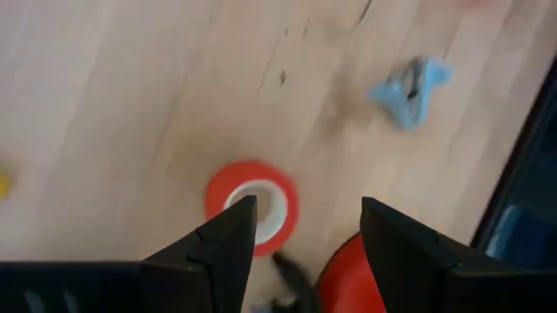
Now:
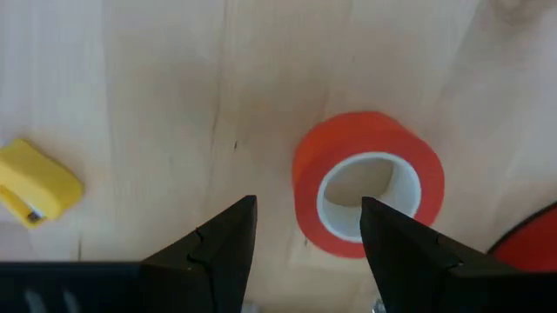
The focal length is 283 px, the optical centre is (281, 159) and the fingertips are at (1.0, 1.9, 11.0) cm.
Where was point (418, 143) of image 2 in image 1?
[288, 181]
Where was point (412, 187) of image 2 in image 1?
[280, 212]
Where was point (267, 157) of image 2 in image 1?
[189, 179]
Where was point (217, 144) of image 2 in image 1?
[155, 163]
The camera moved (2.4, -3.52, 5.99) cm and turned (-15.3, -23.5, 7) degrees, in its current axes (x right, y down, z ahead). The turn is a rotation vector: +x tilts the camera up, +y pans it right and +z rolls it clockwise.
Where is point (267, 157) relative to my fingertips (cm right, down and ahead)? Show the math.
In image 1: (189, 179)
Lens distortion: small
Without the rotation = (189, 179) rotated by (15.3, 23.5, -7) degrees = (307, 106)
Shift in y = 106 − 157 = -51 px
Pixels from centre = 106 − 159 = -53 px
Depth = (focal length × move down − pixels from centre × move ahead) / shift = (283 × (-3.52) − (-53) × 5.99) / (-51) = (-996.16 − (-317.47)) / (-51) = -678.69 / (-51) = 13.3 cm
Right of the camera = (x − centre x) × depth / focal length = (267 − 281) × 13.3 / 283 = -0.7 cm
Down from the camera = (y − centre y) × depth / focal length = (157 − 159) × 13.3 / 283 = -0.1 cm
Offset = (right, down, depth) − fingertips = (-0.7, -0.1, 13.3) − (1.0, 1.9, 11.0) = (-1.7, -2.0, 2.3) cm
Between the fingers? no
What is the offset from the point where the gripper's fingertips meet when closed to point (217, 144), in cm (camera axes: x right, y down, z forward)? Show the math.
In image 1: (155, 163)
Lens distortion: small
Without the rotation = (155, 163) rotated by (15.3, 23.5, -7) degrees = (274, 96)
Shift in x = 274 − 217 = 57 px
Pixels from centre = 274 − 281 = -7 px
Depth = (focal length × move right − pixels from centre × move ahead) / shift = (283 × 2.4 − (-7) × 5.99) / 57 = (679.2 − (-41.93)) / 57 = 721.13 / 57 = 12.7 cm
Right of the camera = (x − centre x) × depth / focal length = (217 − 281) × 12.7 / 283 = -2.9 cm
Down from the camera = (y − centre y) × depth / focal length = (144 − 159) × 12.7 / 283 = -0.7 cm
Offset = (right, down, depth) − fingertips = (-2.9, -0.7, 12.7) − (1.0, 1.9, 11.0) = (-3.9, -2.6, 1.7) cm
Between the fingers? no
